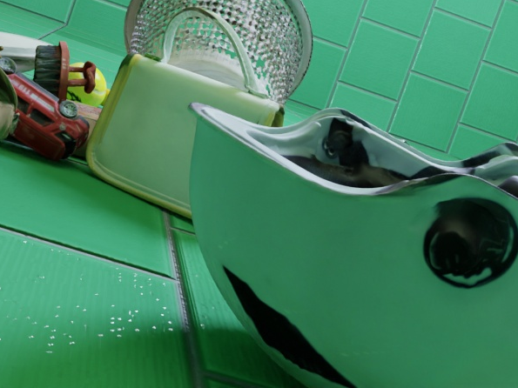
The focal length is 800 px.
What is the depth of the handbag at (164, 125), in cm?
72.1
